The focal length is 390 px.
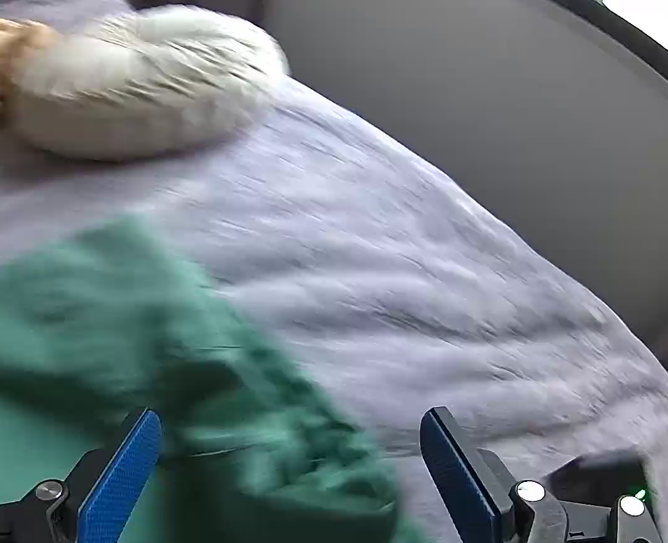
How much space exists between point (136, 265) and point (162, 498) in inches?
7.44

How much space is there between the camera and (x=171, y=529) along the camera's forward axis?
0.180m

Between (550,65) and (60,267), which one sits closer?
(60,267)

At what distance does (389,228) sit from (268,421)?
0.801 feet

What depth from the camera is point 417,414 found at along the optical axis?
0.276 meters

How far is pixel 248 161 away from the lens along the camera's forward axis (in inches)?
16.97

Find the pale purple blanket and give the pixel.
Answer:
(412, 280)

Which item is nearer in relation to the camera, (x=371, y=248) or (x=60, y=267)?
(x=60, y=267)

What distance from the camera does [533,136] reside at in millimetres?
960

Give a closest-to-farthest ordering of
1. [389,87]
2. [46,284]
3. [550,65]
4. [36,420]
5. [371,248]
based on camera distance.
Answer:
[36,420] < [46,284] < [371,248] < [550,65] < [389,87]

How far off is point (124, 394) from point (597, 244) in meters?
1.214

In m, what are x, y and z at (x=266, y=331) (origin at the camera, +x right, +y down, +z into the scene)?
(-0.051, 0.046, 0.289)

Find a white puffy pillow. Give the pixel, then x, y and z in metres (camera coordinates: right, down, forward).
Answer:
(148, 85), at (-0.197, -0.213, 0.359)

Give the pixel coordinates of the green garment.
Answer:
(135, 406)

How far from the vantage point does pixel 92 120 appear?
1.126ft

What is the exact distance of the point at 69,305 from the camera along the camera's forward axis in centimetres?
23.9

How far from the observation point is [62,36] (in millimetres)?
411

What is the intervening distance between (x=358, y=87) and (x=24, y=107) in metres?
1.062

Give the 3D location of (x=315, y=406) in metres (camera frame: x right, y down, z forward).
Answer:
(-0.012, 0.092, 0.255)

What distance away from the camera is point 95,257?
0.290m
